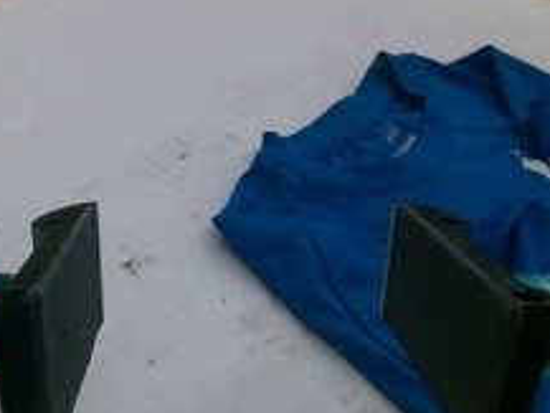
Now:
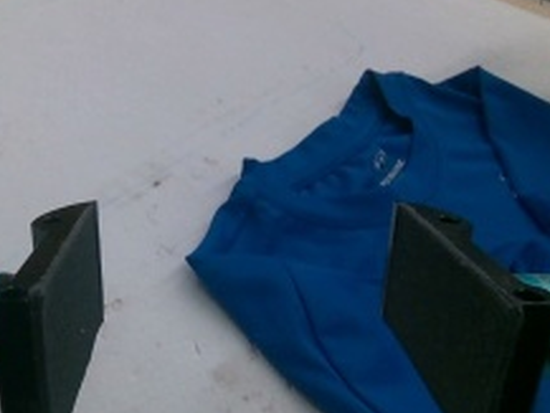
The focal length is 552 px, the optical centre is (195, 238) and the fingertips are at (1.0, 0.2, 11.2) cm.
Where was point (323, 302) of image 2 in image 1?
[339, 258]
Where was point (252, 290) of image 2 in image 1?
[273, 246]
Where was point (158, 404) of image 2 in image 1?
[188, 344]
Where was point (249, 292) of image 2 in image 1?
[271, 249]
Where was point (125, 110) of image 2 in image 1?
[151, 92]
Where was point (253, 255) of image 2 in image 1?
[274, 216]
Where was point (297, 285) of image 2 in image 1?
[316, 242]
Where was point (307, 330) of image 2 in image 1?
[325, 281]
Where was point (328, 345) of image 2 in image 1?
[343, 294]
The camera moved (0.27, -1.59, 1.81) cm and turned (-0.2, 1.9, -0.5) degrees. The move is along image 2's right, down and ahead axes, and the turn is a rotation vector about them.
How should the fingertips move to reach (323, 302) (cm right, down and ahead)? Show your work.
Same point in image 1: (339, 258)
Lens distortion: small
Corrected for the turn = (339, 258) rotated by (0.2, -1.9, 0.5) degrees = (319, 257)
Disparity in y = 257 − 302 = -45 px
Pixels from centre = 257 − 238 = 19 px
Depth = (focal length × move down − pixels from centre × move ahead) ÷ disparity = (552 × (-1.59) − 19 × 1.81) ÷ (-45) = (-877.68 − 34.39) ÷ (-45) = -912.07 ÷ (-45) = 20.3 cm
Right of the camera = (x − centre x) × depth ÷ focal length = (323 − 195) × 20.3 ÷ 552 = 4.7 cm
Down from the camera = (y − centre y) × depth ÷ focal length = (302 − 238) × 20.3 ÷ 552 = 2.4 cm
Offset = (right, down, depth) − fingertips = (4.7, 2.4, 20.3) − (1.0, 0.2, 11.2) = (3.7, 2.2, 9.1) cm
Between the fingers? no
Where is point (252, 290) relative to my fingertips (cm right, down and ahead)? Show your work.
Same point in image 1: (273, 246)
Lens distortion: small
Corrected for the turn = (273, 246) rotated by (0.2, -1.9, 0.5) degrees = (254, 245)
Disparity in y = 245 − 290 = -45 px
Pixels from centre = 245 − 238 = 7 px
Depth = (focal length × move down − pixels from centre × move ahead) ÷ disparity = (552 × (-1.59) − 7 × 1.81) ÷ (-45) = (-877.68 − 12.67) ÷ (-45) = -890.35 ÷ (-45) = 19.8 cm
Right of the camera = (x − centre x) × depth ÷ focal length = (252 − 195) × 19.8 ÷ 552 = 2.0 cm
Down from the camera = (y − centre y) × depth ÷ focal length = (290 − 238) × 19.8 ÷ 552 = 1.9 cm
Offset = (right, down, depth) − fingertips = (2.0, 1.9, 19.8) − (1.0, 0.2, 11.2) = (1.0, 1.7, 8.6) cm
Between the fingers? no
